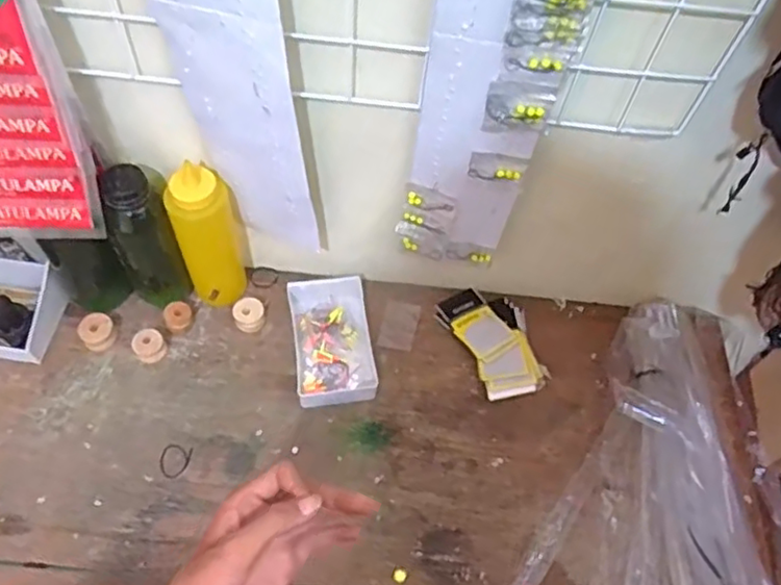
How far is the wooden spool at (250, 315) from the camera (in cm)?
73.9
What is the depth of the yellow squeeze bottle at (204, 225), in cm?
68.2
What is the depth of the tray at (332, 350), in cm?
73.1
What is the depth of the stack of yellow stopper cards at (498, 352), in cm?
74.1
